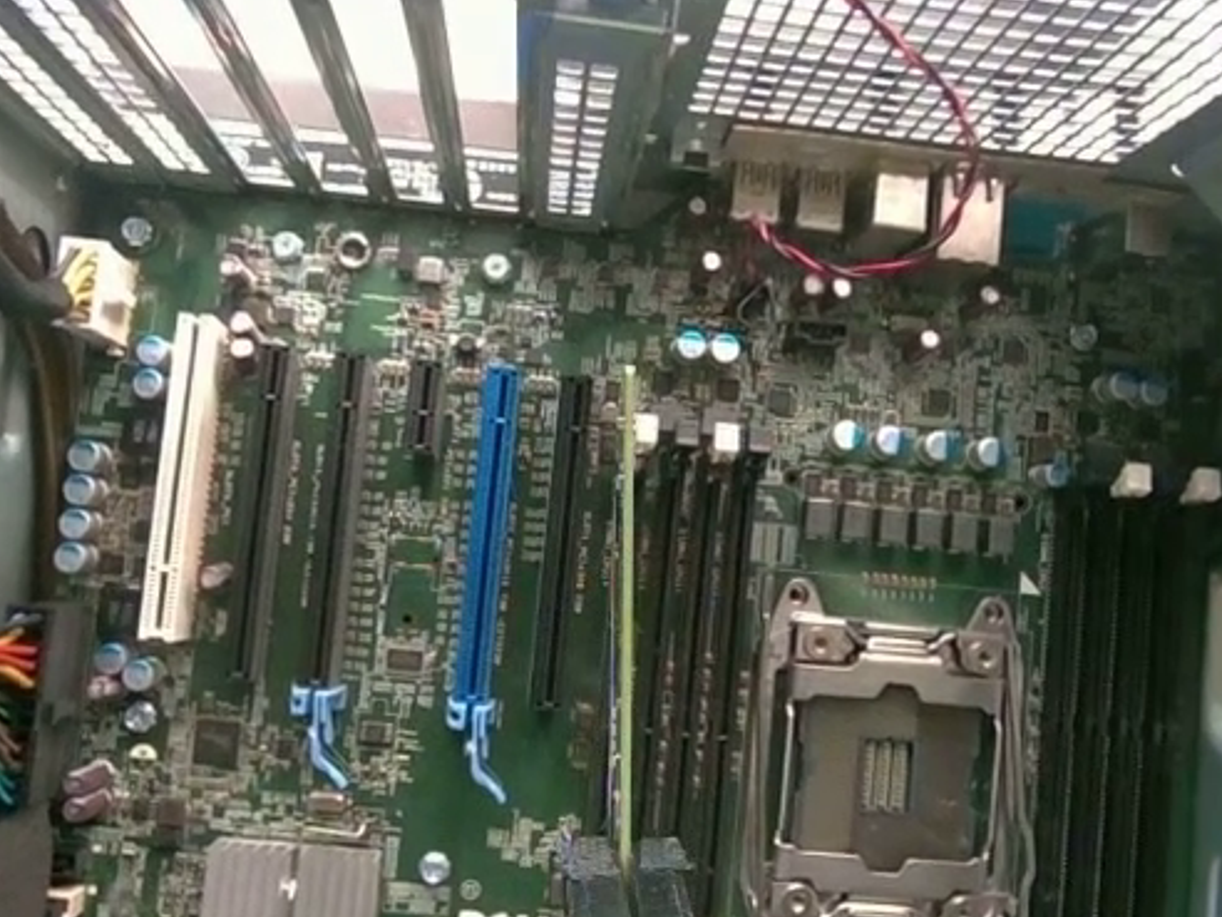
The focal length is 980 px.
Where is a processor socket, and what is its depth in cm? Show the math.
Position in the image: (885, 764)
Opposite edges: (749, 760), (1019, 787)
Size in the image = √((1019 - 749)² + (787 - 760)²) = 271 px
Real size ≈ 7.7 cm
Depth = focal length × real size / size in the image = 980 × 7.7 / 271 = 27.8 cm
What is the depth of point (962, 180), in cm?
25.2
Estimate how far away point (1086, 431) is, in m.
0.282
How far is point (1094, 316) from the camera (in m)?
0.285
